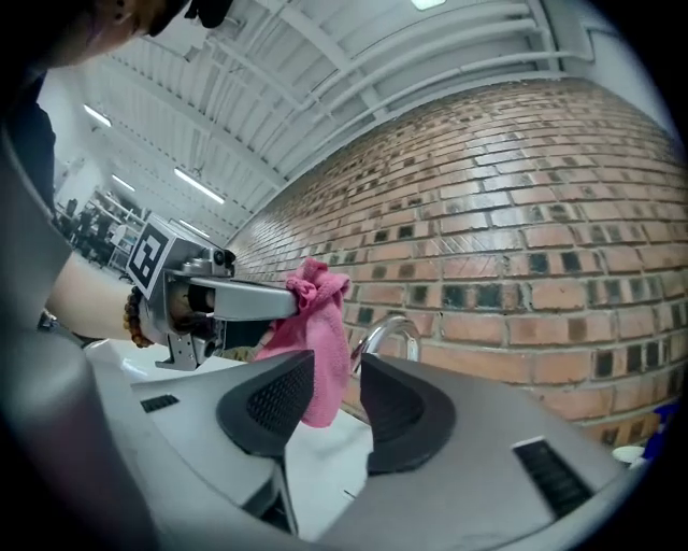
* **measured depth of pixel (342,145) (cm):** 122.8
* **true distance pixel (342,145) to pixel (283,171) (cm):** 127.1
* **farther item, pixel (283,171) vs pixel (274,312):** pixel (283,171)
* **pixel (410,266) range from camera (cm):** 37.4
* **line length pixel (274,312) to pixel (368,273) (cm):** 34.7
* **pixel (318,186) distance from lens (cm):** 104.1
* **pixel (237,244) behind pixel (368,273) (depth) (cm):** 190.6
